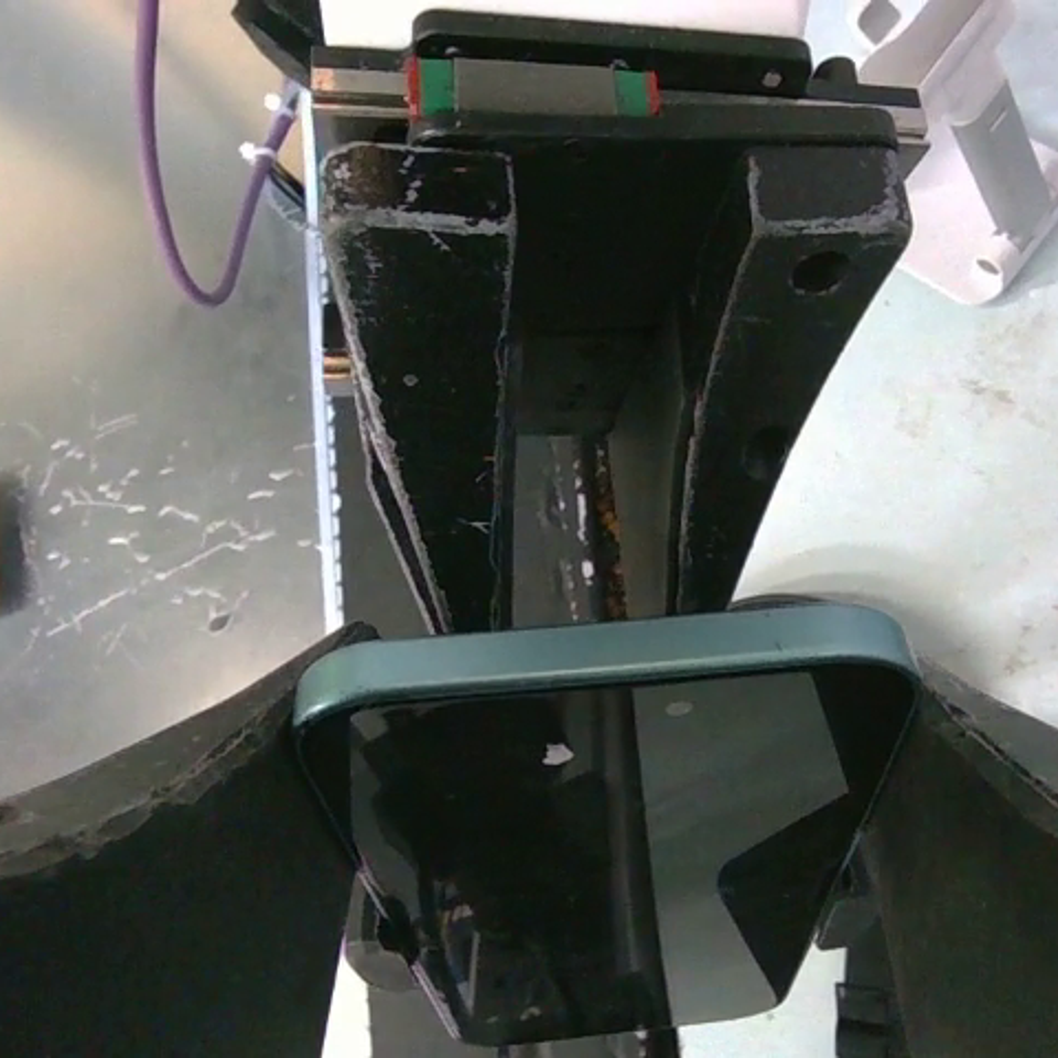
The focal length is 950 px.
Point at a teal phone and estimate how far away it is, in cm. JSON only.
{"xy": [596, 783], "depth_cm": 11.4}
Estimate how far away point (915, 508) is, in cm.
35.8
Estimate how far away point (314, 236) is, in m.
0.47
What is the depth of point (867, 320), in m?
0.38
